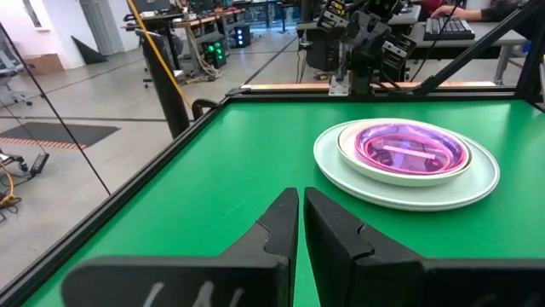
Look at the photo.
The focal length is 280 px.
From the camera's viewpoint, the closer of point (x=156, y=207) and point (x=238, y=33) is point (x=156, y=207).
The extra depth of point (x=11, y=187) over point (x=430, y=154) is 1.75 m.
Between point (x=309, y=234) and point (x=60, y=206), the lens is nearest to point (x=309, y=234).
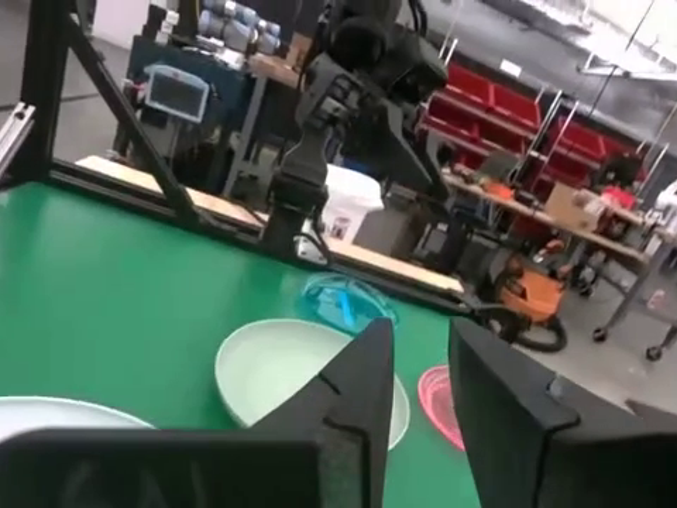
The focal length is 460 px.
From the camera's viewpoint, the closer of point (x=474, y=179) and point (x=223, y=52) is point (x=223, y=52).
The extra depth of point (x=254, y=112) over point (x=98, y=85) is 2.08 m.
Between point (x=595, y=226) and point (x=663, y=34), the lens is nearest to point (x=595, y=226).
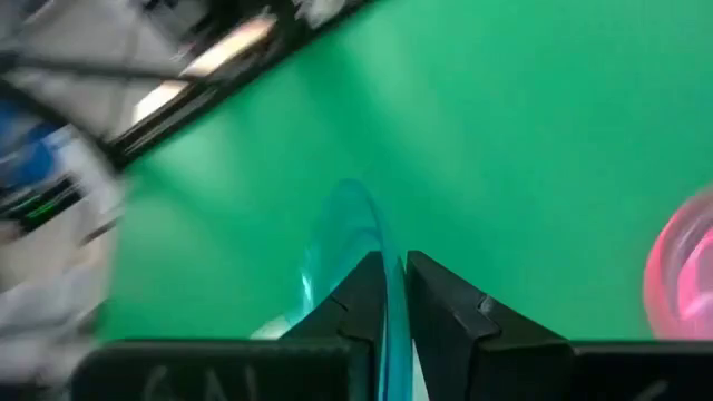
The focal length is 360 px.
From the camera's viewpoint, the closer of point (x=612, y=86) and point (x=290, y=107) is point (x=612, y=86).
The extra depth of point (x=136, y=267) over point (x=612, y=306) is 0.22 m.
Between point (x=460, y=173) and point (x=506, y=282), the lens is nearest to point (x=506, y=282).
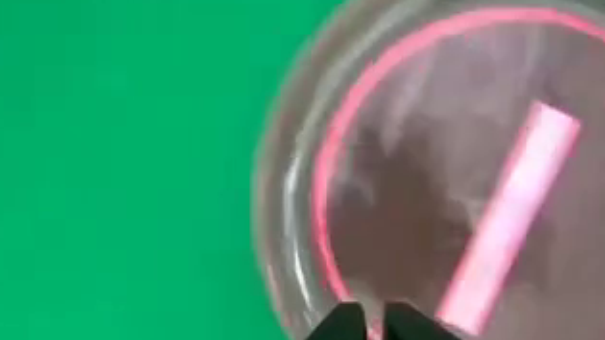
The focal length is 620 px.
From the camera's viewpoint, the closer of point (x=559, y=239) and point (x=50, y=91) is point (x=559, y=239).
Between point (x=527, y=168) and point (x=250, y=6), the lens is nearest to point (x=527, y=168).
